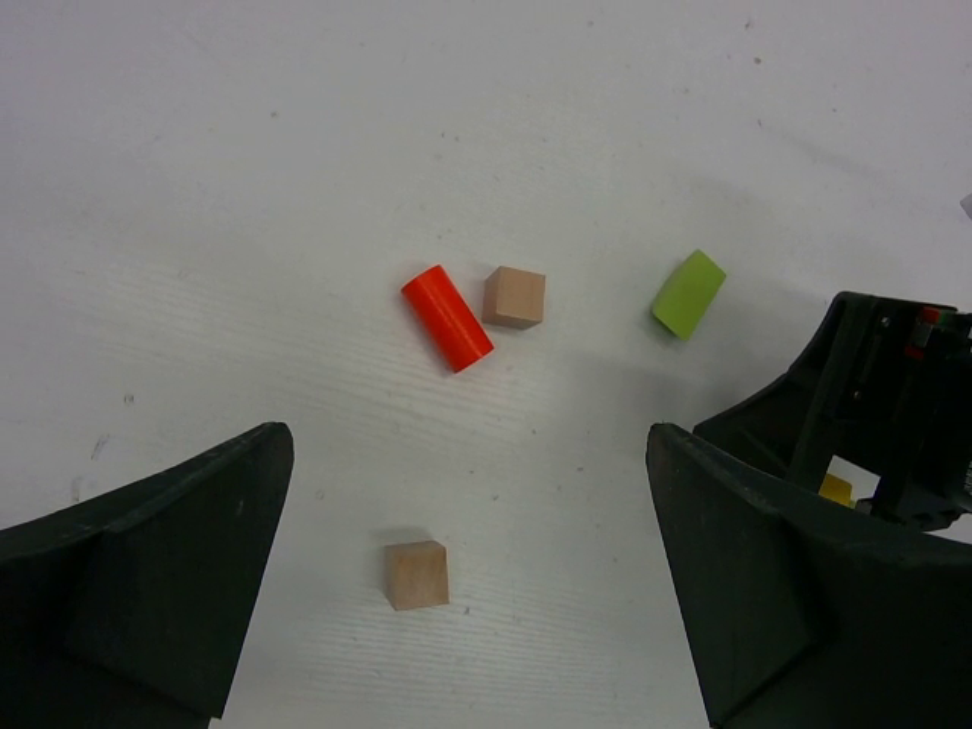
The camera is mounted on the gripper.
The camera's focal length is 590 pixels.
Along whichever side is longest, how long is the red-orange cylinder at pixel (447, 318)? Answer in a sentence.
Judging from the image, the red-orange cylinder at pixel (447, 318) is about 0.049 metres long.

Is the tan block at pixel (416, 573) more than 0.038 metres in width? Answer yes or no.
no

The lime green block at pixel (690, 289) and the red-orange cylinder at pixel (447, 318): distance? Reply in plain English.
Straight-line distance, the lime green block at pixel (690, 289) to the red-orange cylinder at pixel (447, 318): 0.147 metres.

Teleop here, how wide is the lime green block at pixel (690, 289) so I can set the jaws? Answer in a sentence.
For the lime green block at pixel (690, 289), the width is 0.028 metres.

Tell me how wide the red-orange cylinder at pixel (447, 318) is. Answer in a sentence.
To grasp the red-orange cylinder at pixel (447, 318), the gripper must open about 0.022 metres.

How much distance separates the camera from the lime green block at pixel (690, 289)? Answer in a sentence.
The camera sees the lime green block at pixel (690, 289) at a depth of 0.339 metres.

